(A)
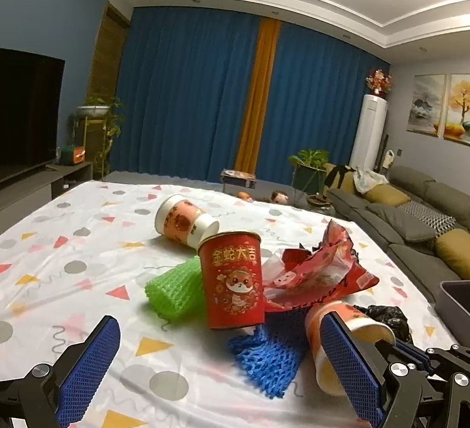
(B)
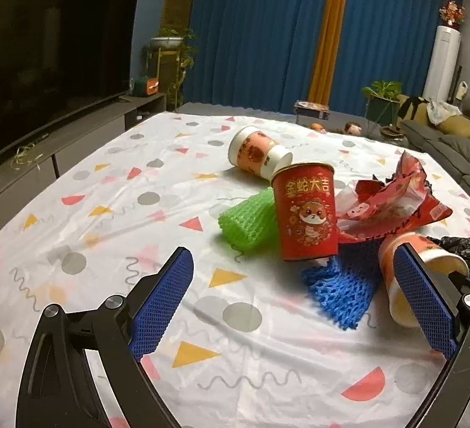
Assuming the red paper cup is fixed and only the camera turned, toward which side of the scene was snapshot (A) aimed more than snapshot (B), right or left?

Right.

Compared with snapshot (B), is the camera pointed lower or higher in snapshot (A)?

Higher.

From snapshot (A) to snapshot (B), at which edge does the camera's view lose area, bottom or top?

Top.

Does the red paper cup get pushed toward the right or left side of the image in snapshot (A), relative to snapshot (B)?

Left.

